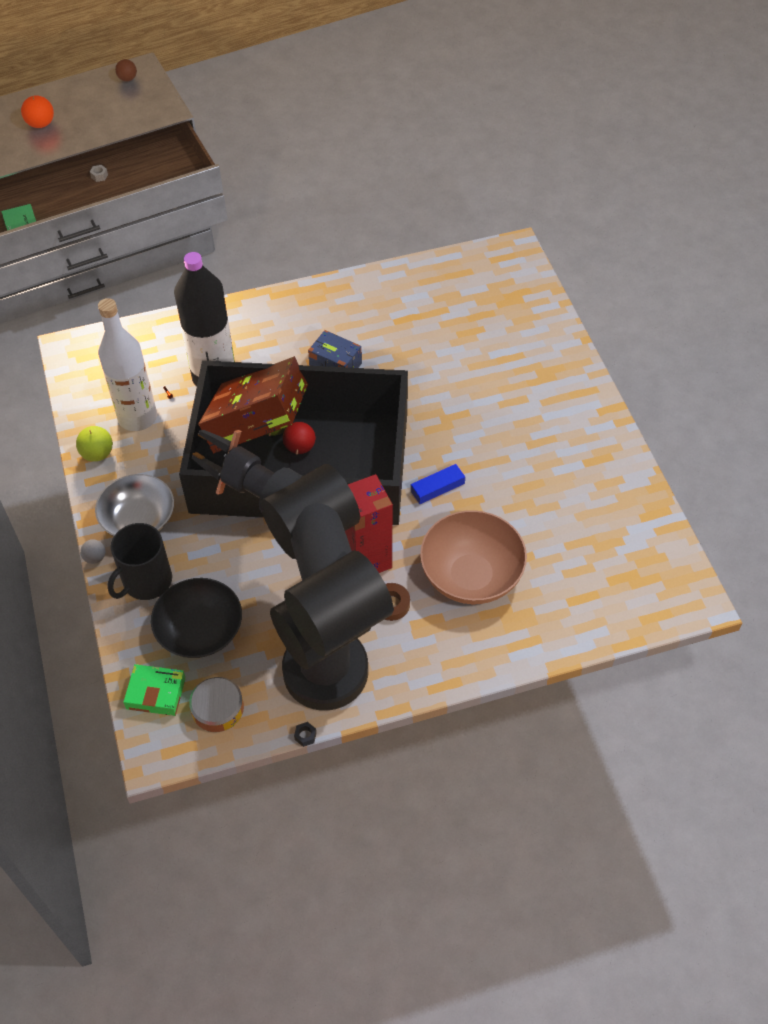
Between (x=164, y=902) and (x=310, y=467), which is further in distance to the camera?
(x=164, y=902)

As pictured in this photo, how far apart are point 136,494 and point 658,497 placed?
946mm

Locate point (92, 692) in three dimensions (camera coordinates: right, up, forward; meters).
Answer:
(-0.668, -0.414, 2.820)

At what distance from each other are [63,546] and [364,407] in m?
1.081

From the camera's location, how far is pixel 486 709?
279.0cm

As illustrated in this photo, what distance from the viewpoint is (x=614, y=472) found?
2262 millimetres

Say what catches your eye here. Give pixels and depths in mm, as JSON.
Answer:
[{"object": "mug", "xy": [135, 551], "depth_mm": 2132}]

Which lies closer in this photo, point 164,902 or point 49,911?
point 49,911

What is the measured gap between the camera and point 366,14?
4.272 metres

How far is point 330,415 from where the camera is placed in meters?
2.338

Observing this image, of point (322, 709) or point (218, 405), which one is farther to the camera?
point (218, 405)

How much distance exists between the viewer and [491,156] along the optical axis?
3851mm

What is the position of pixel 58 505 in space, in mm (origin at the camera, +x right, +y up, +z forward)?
(-824, 16, 3114)

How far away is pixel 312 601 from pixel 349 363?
77.9 cm

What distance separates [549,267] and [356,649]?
0.991 metres

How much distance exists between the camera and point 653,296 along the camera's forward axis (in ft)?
11.513

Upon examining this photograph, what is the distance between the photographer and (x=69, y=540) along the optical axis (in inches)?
120.25

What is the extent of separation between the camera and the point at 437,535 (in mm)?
2143
